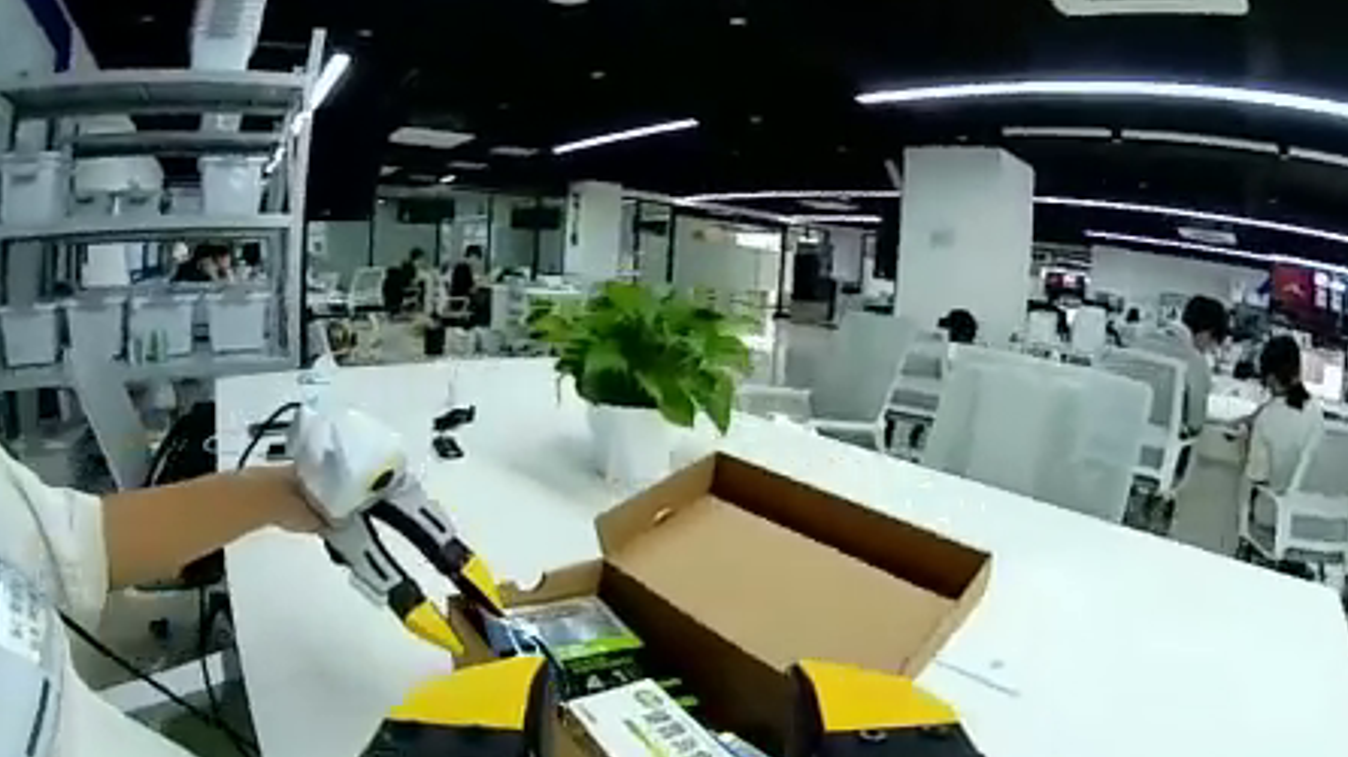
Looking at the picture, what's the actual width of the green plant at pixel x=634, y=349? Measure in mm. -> 179 millimeters
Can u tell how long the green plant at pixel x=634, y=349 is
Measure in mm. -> 362 millimeters
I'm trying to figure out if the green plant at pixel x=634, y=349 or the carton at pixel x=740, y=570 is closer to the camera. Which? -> the carton
